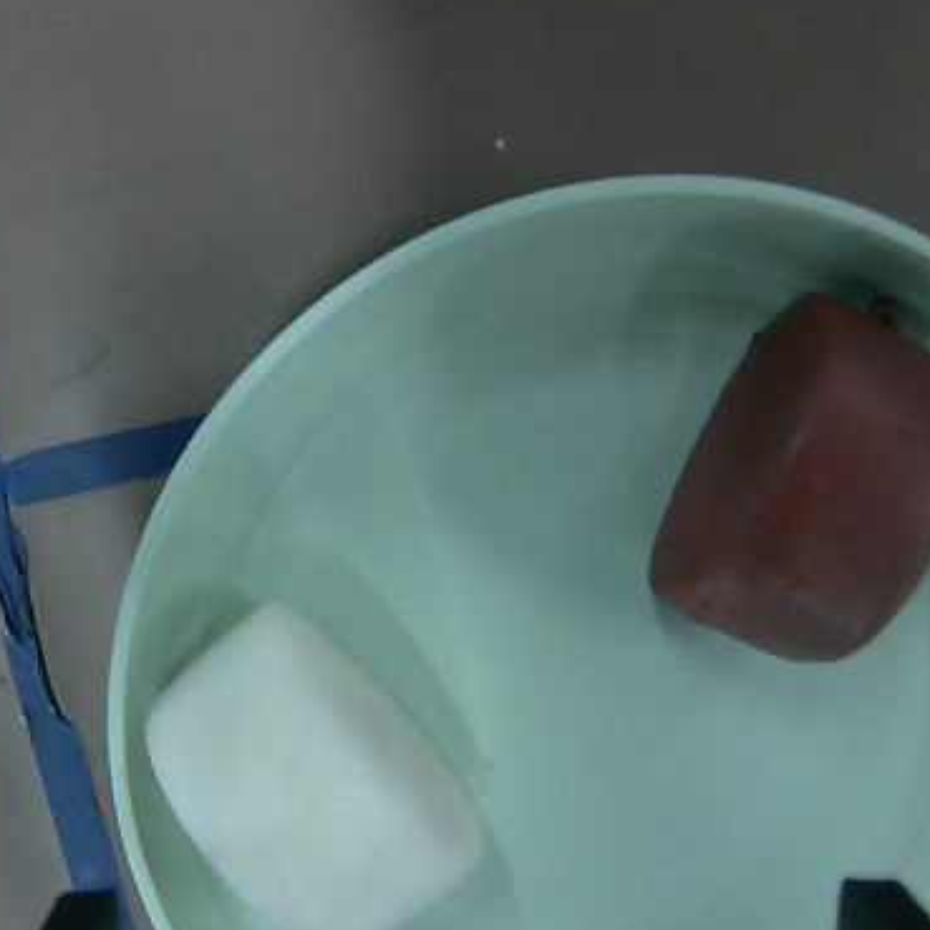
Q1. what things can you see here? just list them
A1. green bowl, white block, dark reddish-brown block, blue tape, gripper tips

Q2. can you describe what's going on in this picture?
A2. a round pale green bowl or plate sits on a grey surface, with a white block-like object and a dark reddish-brown one inside it. there are strips of blue tape on the surface to the left. two dark gripper tips poke in at the bottom edge.

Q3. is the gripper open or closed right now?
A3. it looks open, with its two tips far apart.

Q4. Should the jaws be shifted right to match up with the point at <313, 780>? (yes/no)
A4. No.

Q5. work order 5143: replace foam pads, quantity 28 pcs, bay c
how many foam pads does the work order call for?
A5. it calls for 28 pcs.

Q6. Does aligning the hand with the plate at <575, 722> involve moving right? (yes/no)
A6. Yes.

